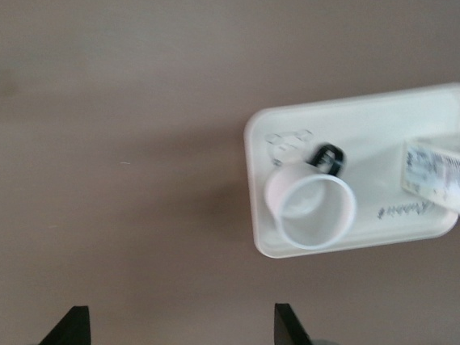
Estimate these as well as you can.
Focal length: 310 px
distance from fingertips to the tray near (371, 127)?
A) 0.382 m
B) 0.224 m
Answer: A)
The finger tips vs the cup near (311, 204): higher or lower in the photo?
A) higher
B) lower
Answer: B)
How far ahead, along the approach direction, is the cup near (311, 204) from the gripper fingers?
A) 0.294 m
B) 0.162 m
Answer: A)
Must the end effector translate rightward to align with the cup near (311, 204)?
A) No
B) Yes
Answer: B)
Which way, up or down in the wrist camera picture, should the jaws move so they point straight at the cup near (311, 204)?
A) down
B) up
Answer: B)
